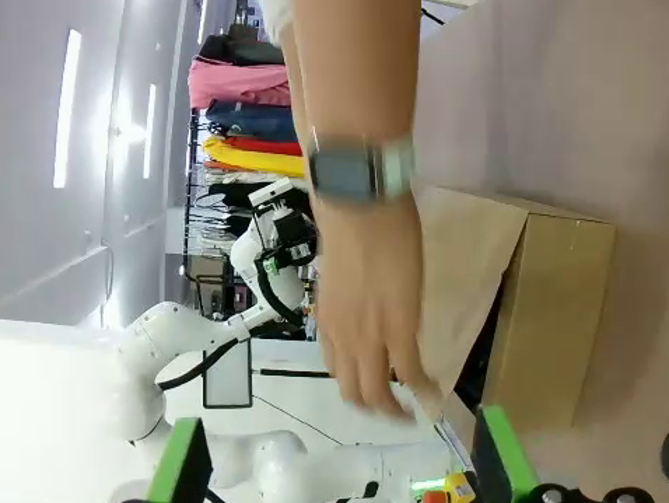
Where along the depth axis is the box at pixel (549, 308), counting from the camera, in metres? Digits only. 0.37
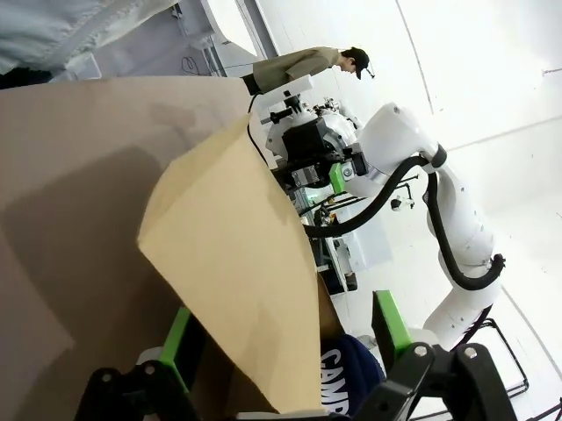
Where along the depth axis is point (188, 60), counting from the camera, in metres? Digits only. 2.69
